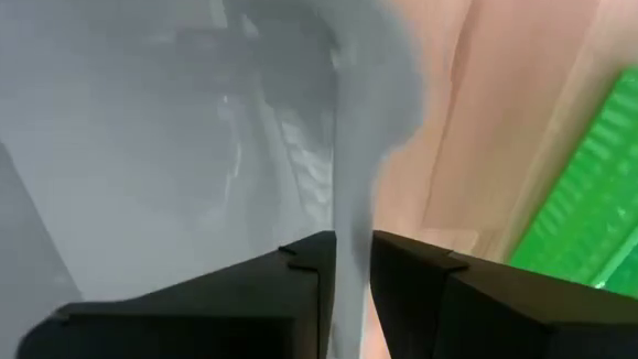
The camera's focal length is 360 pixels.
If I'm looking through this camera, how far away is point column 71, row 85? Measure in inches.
5in
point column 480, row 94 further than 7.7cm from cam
yes
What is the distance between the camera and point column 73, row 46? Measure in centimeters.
13cm
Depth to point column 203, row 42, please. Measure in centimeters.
13cm
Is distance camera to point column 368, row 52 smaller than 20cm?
yes
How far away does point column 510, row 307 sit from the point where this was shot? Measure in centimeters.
4cm
